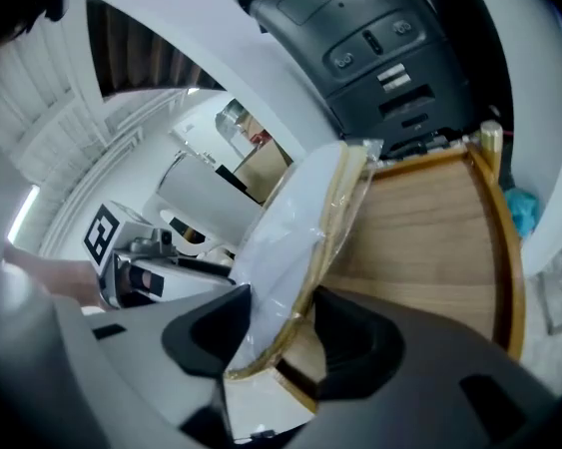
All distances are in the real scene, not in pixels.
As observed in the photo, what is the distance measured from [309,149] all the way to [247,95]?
0.337 meters

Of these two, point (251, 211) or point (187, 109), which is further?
point (187, 109)

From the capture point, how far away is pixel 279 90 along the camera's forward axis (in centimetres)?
51.2

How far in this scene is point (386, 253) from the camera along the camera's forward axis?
0.132m

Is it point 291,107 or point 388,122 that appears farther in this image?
point 291,107

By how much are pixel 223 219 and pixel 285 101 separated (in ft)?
1.886

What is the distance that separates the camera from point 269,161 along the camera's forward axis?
70.5 centimetres

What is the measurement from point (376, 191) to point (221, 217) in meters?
0.299

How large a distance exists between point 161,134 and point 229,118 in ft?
6.473

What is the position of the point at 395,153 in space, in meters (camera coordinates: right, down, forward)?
(0.459, -0.282, 0.475)

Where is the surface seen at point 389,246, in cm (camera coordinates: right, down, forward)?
(11.0, 2.4, 13.3)

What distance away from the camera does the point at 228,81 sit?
0.424m

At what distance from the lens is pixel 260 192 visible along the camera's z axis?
35.33 inches

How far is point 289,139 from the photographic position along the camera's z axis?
0.561 metres

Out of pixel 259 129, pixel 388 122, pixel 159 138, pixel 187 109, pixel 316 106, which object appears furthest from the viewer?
pixel 187 109

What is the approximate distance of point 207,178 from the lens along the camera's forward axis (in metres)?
0.301

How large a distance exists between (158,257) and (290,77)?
905 millimetres

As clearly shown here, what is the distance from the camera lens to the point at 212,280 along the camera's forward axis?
12.2 cm

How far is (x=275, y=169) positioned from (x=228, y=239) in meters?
0.492

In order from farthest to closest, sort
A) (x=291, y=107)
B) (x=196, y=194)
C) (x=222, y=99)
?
(x=222, y=99)
(x=291, y=107)
(x=196, y=194)

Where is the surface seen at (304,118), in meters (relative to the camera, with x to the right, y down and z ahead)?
(0.108, -0.490, 0.599)

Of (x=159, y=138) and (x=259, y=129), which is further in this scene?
(x=159, y=138)

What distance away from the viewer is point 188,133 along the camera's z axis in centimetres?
246.5
